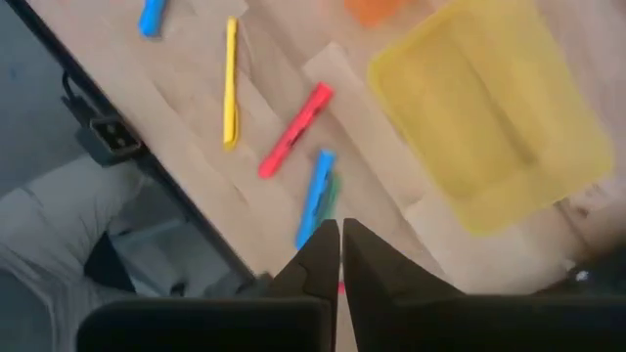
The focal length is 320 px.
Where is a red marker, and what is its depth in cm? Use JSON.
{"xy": [296, 129], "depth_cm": 33.0}
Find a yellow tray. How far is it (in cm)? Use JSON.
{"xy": [489, 116], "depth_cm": 31.6}
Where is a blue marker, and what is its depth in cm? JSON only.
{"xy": [315, 196], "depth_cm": 34.8}
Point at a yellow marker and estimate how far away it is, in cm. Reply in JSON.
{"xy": [230, 82], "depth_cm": 33.6}
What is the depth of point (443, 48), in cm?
30.6
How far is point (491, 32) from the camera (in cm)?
29.6
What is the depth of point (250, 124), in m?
0.354
